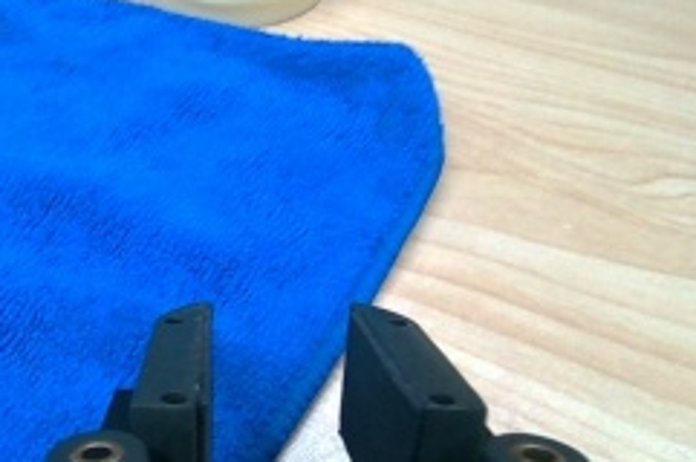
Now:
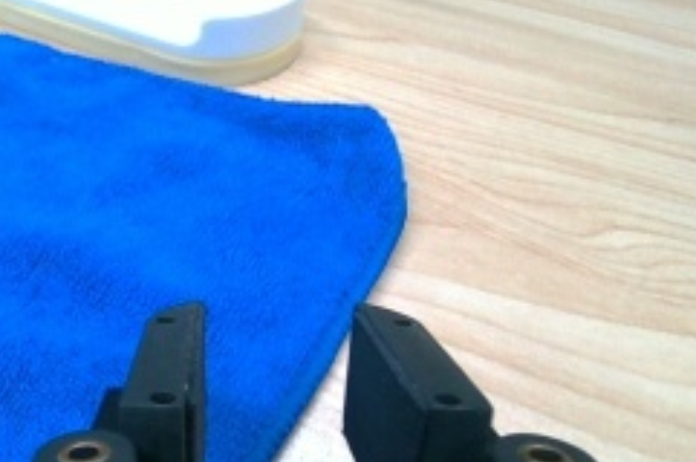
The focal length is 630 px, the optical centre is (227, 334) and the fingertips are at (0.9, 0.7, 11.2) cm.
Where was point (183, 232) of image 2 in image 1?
[205, 176]
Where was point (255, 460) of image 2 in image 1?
[286, 414]
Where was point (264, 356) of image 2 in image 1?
[293, 305]
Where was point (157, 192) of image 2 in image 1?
[176, 134]
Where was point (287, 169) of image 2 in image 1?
[315, 112]
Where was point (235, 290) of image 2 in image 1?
[262, 236]
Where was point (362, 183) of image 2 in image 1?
[396, 125]
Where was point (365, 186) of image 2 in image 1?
[399, 128]
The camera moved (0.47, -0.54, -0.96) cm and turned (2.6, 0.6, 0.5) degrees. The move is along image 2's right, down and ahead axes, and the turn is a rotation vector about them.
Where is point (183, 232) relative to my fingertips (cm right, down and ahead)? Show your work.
Same point in image 1: (205, 176)
Lens distortion: small
Without the rotation = (205, 176) rotated by (-2.6, -0.6, -0.5) degrees = (197, 206)
Shift in y = 206 − 232 = -26 px
Pixels from centre = 206 − 334 = -128 px
Depth = (focal length × move down − pixels from centre × move ahead) / shift = (630 × (-0.54) − (-128) × (-0.96)) / (-26) = (-340.2 − 122.88) / (-26) = -463.08 / (-26) = 17.8 cm
Right of the camera = (x − centre x) × depth / focal length = (183 − 227) × 17.8 / 630 = -1.2 cm
Down from the camera = (y − centre y) × depth / focal length = (232 − 334) × 17.8 / 630 = -2.9 cm
Offset = (right, down, depth) − fingertips = (-1.2, -2.9, 17.8) − (0.9, 0.7, 11.2) = (-2.1, -3.6, 6.6) cm
Between the fingers? no
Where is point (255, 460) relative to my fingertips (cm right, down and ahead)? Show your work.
Same point in image 1: (286, 414)
Lens distortion: small
Without the rotation = (286, 414) rotated by (-2.6, -0.6, -0.5) degrees = (281, 443)
Shift in x = 281 − 255 = 26 px
Pixels from centre = 281 − 227 = 54 px
Depth = (focal length × move right − pixels from centre × move ahead) / shift = (630 × 0.47 − 54 × (-0.96)) / 26 = (296.1 − (-51.84)) / 26 = 347.94 / 26 = 13.4 cm
Right of the camera = (x − centre x) × depth / focal length = (255 − 227) × 13.4 / 630 = 0.6 cm
Down from the camera = (y − centre y) × depth / focal length = (460 − 334) × 13.4 / 630 = 2.7 cm
Offset = (right, down, depth) − fingertips = (0.6, 2.7, 13.4) − (0.9, 0.7, 11.2) = (-0.3, 2.0, 2.2) cm
Between the fingers? no
